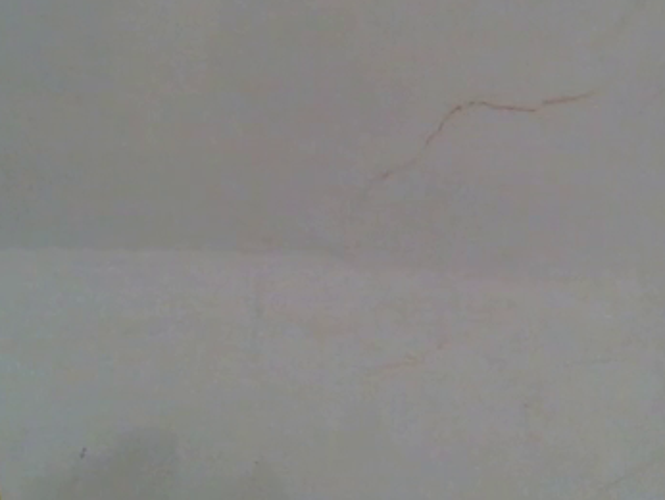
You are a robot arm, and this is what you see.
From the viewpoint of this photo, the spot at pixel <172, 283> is 28 centimetres away.
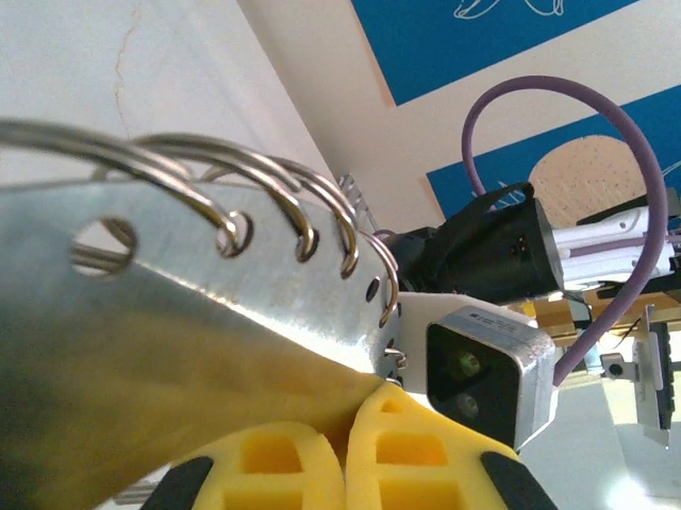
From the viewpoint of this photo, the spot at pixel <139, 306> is 6 centimetres away.
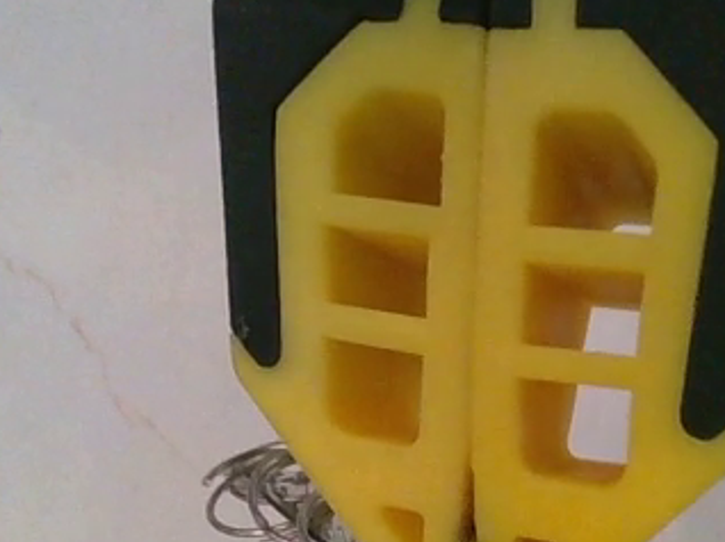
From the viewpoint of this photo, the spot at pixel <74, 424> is 38 centimetres away.
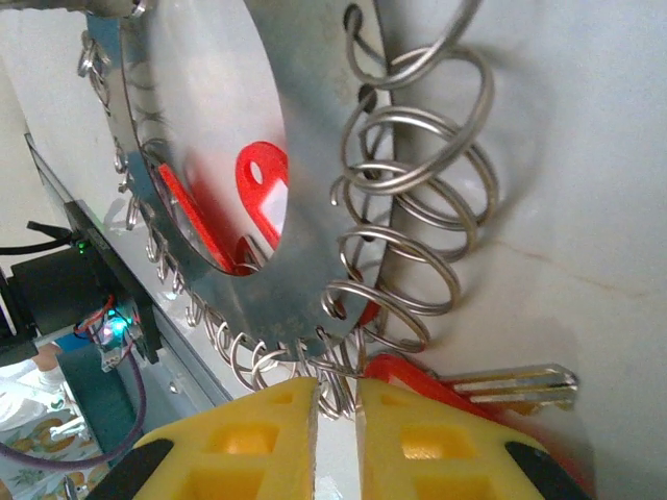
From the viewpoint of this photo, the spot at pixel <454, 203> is 6 centimetres away.
